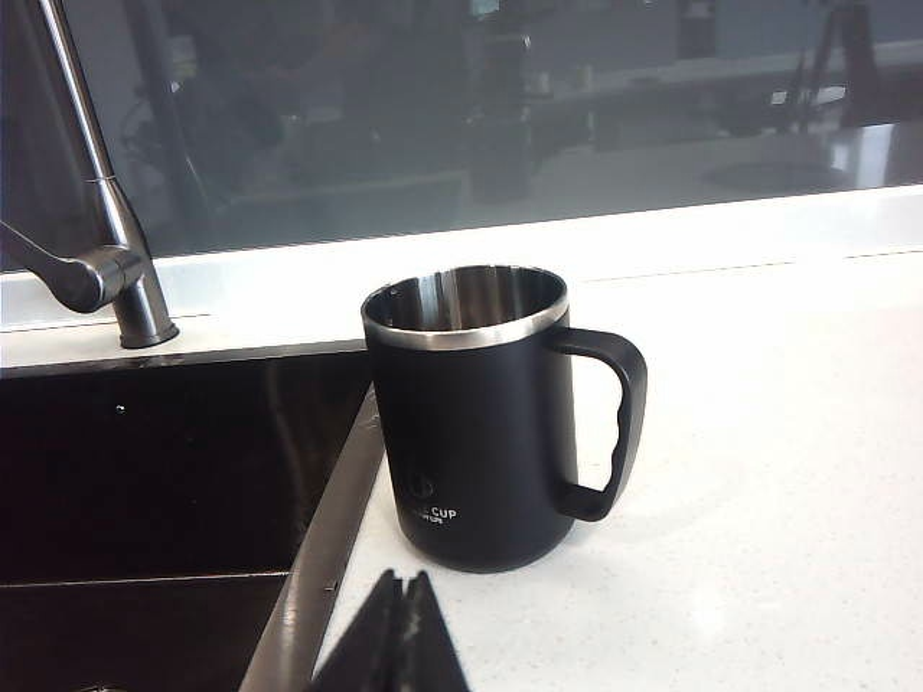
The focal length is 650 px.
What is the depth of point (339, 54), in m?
0.564
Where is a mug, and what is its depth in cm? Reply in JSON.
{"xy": [469, 345], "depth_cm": 23.0}
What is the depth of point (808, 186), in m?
0.585
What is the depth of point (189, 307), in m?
0.637
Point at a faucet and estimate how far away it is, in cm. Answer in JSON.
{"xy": [117, 274], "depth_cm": 52.8}
